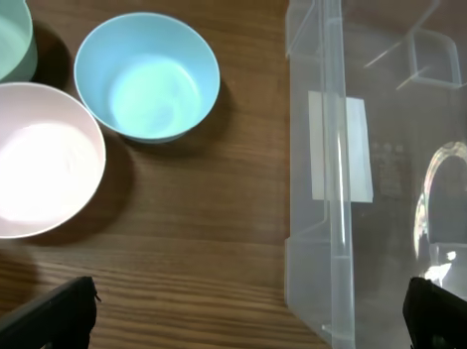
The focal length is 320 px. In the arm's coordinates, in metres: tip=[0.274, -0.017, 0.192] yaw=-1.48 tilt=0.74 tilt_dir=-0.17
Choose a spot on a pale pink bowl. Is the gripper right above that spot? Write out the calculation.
Pale pink bowl: pixel (14, 158)
Spot straight below the gripper: (197, 271)
Gap right in the image: about -0.159 m
Gap up in the image: about 0.092 m
Image right, in the arm's axes = (cos(yaw), sin(yaw)) = (cos(-1.48), sin(-1.48)) = (0.091, -0.996)
Image up, in the arm's axes = (-sin(yaw), cos(yaw)) = (0.996, 0.091)
Move = gap right * image right + gap up * image up = -0.159 * (0.091, -0.996) + 0.092 * (0.996, 0.091) = (0.077, 0.167) m
Target = tip + move = (0.274, -0.017) + (0.077, 0.167) = (0.351, 0.150) m
Distance to move = sqrt(0.077^2 + 0.167^2) = 0.184 m
Lined up (within 0.02 m)? 0.184 >= 0.02, so no
